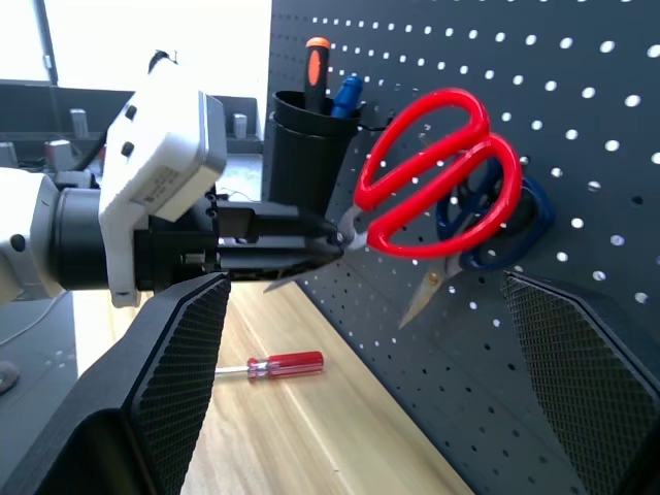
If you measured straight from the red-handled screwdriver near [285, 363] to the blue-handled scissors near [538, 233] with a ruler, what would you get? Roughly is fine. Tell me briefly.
Best guess: 12 inches.
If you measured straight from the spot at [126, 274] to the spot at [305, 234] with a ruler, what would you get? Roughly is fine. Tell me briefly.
Best guess: 4 inches.
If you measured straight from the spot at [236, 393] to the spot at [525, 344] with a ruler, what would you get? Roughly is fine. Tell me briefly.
Best guess: 14 inches.
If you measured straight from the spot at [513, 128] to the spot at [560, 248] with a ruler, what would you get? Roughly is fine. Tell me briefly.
Best guess: 3 inches.
